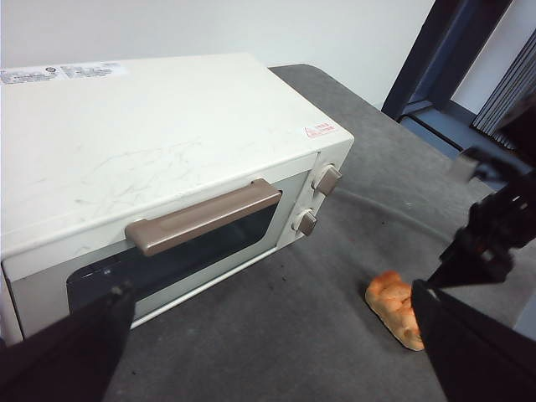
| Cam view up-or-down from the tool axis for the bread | down |
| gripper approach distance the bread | 326 mm |
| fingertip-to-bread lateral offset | right by 150 mm |
